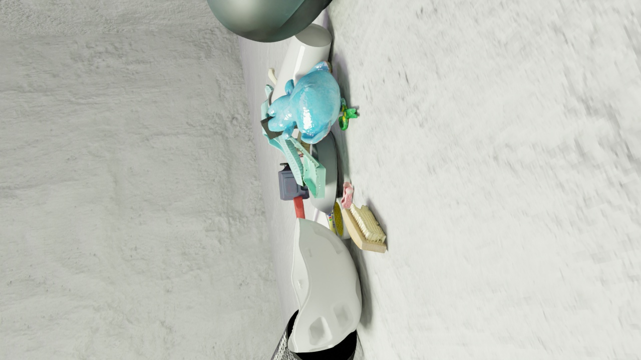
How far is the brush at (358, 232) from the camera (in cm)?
81.5
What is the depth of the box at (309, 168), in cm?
100.3
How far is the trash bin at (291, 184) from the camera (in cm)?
129.3
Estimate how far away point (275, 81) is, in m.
1.218
